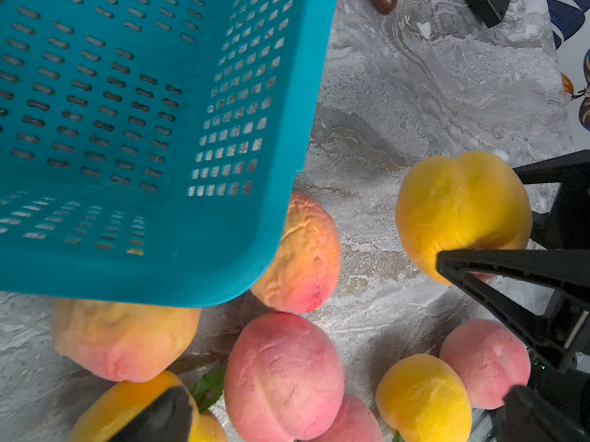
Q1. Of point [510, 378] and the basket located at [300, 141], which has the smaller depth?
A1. basket located at [300, 141]

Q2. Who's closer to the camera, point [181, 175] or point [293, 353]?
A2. point [293, 353]

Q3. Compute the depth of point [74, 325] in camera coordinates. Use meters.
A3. 0.167

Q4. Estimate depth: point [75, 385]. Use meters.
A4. 0.218

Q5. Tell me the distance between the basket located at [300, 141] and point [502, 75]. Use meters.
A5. 0.382

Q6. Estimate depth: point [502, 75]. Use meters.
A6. 0.394

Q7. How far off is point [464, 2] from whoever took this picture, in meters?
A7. 0.365

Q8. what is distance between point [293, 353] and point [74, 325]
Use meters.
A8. 0.105

